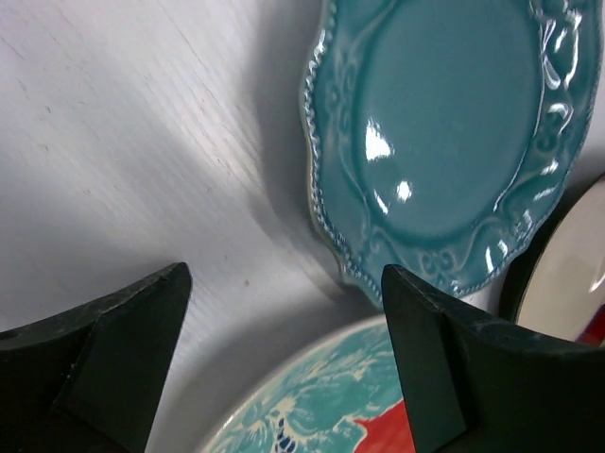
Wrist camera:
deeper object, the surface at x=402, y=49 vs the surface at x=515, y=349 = surface at x=402, y=49
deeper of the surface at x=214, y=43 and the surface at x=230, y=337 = surface at x=230, y=337
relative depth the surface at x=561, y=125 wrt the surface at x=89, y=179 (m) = 0.09
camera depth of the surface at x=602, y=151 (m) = 0.28
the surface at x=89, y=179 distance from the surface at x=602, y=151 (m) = 0.35
